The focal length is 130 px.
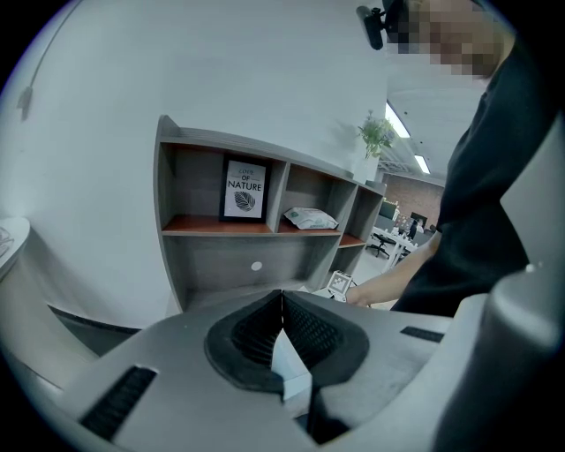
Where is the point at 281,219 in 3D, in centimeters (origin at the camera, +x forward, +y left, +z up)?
(52.9, 0.6, 2.6)

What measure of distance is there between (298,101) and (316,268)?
2.441 ft

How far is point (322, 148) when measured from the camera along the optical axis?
48.8cm

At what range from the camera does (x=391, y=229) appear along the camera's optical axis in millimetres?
2149

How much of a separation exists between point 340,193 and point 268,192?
31.3cm

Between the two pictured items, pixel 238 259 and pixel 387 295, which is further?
pixel 238 259

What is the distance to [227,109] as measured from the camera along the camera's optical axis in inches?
11.93

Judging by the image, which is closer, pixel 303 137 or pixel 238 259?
pixel 303 137

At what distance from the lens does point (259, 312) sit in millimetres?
78

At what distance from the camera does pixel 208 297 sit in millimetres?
483

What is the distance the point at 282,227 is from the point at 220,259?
28.3 cm

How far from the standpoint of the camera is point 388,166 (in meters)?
3.73

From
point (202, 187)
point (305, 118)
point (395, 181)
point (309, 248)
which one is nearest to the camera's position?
point (202, 187)

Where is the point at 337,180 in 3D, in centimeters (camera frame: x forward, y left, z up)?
(54.6, -24.1, 19.9)

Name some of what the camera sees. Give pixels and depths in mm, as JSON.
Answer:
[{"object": "plant", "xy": [376, 137], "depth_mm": 419}]

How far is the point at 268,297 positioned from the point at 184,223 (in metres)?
0.36

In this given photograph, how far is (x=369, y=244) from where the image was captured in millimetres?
3329

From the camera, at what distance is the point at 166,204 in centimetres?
28.2
